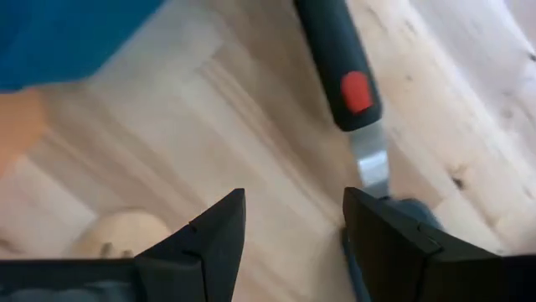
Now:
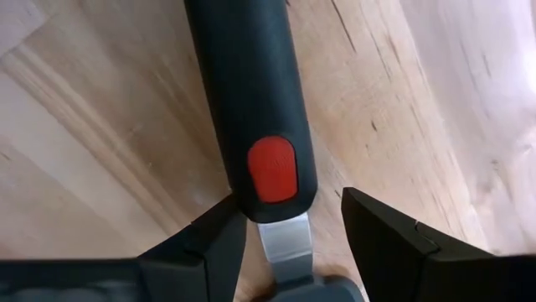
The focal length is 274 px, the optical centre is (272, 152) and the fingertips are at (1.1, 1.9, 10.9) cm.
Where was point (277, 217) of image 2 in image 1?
[362, 123]
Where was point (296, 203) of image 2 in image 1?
[372, 113]
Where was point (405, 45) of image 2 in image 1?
[418, 24]
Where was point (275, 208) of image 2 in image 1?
[360, 116]
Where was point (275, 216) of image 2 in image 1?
[361, 123]
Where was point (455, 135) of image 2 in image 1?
[469, 76]
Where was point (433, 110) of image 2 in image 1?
[447, 61]
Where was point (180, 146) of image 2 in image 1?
[291, 105]
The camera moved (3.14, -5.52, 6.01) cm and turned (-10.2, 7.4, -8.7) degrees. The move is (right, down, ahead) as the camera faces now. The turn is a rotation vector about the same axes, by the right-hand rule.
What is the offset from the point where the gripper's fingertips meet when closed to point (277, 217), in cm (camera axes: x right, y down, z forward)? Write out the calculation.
Match in image 1: (362, 123)
Lens distortion: small
With the camera's turn undone = (362, 123) rotated by (10.2, -7.4, 8.7) degrees = (333, 86)
Disparity in y = 86 - 217 = -131 px
Pixels from centre = 86 - 152 = -66 px
Depth = (focal length × move down - pixels from centre × move ahead) / disparity = (274 × (-5.52) - (-66) × 6.01) / (-131) = (-1512.48 - (-396.66)) / (-131) = -1115.82 / (-131) = 8.5 cm
Right of the camera = (x - centre x) × depth / focal length = (277 - 272) × 8.5 / 274 = 0.2 cm
Down from the camera = (y - centre y) × depth / focal length = (217 - 152) × 8.5 / 274 = 2.0 cm
Offset = (right, down, depth) - fingertips = (0.2, 2.0, 8.5) - (1.1, 1.9, 10.9) = (-0.9, 0.1, -2.4) cm
If I closed now, would that point be between the fingertips? yes
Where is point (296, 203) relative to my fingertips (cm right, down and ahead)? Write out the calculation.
Match in image 1: (372, 113)
Lens distortion: small
With the camera's turn undone = (372, 113) rotated by (10.2, -7.4, 8.7) degrees = (345, 77)
Disparity in y = 77 - 203 = -126 px
Pixels from centre = 77 - 152 = -75 px
Depth = (focal length × move down - pixels from centre × move ahead) / disparity = (274 × (-5.52) - (-75) × 6.01) / (-126) = (-1512.48 - (-450.75)) / (-126) = -1061.73 / (-126) = 8.4 cm
Right of the camera = (x - centre x) × depth / focal length = (296 - 272) × 8.4 / 274 = 0.7 cm
Down from the camera = (y - centre y) × depth / focal length = (203 - 152) × 8.4 / 274 = 1.6 cm
Offset = (right, down, depth) - fingertips = (0.7, 1.6, 8.4) - (1.1, 1.9, 10.9) = (-0.4, -0.3, -2.5) cm
If I closed now, would that point be between the fingertips? maybe
